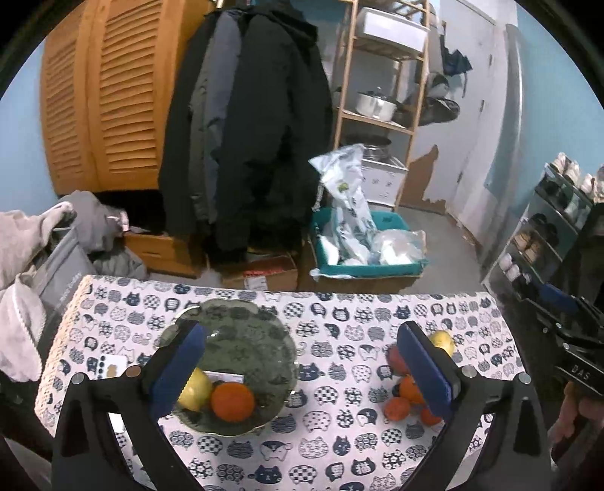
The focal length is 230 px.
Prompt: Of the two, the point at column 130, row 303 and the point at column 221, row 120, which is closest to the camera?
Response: The point at column 130, row 303.

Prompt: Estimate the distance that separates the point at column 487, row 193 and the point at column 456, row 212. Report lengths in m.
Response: 0.37 metres.

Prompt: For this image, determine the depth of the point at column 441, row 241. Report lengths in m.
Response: 1.48 metres.

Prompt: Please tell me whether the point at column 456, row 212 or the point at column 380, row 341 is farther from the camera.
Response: The point at column 456, row 212.

